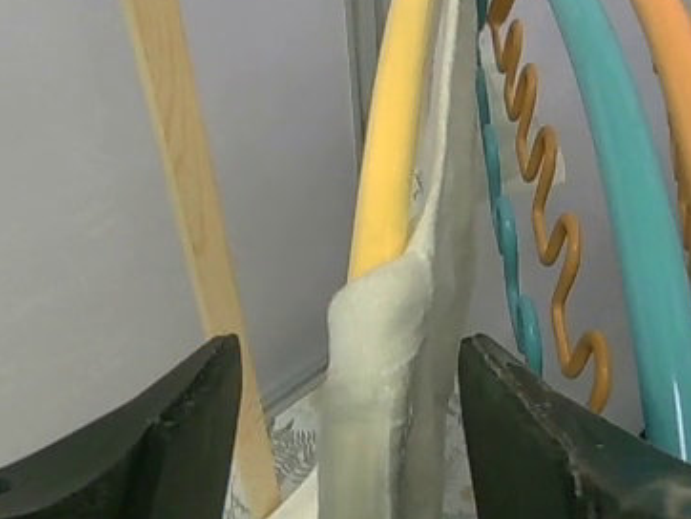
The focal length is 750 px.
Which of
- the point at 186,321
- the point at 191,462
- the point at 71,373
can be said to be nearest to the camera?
the point at 191,462

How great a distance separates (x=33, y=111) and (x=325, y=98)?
268 mm

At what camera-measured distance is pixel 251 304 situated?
741 mm

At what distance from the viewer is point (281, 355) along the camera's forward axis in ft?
2.65

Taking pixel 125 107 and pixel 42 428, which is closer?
pixel 125 107

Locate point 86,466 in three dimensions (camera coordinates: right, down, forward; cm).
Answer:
(-2.9, 2.3, 8.3)

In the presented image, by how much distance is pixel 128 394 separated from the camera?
2.233 ft

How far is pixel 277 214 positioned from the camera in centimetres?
71.0

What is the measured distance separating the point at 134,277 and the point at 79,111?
15.6 cm

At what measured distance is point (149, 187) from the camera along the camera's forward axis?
600 mm

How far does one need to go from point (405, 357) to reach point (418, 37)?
0.285ft

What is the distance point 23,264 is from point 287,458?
30.1 centimetres

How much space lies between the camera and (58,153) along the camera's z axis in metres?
0.53

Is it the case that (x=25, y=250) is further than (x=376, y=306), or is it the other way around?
(x=25, y=250)

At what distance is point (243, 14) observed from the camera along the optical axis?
0.59 metres

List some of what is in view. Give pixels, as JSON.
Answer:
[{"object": "light blue hanger", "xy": [606, 151]}]

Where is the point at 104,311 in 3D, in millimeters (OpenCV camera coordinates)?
(-201, 44, 622)

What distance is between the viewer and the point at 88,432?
0.10 m
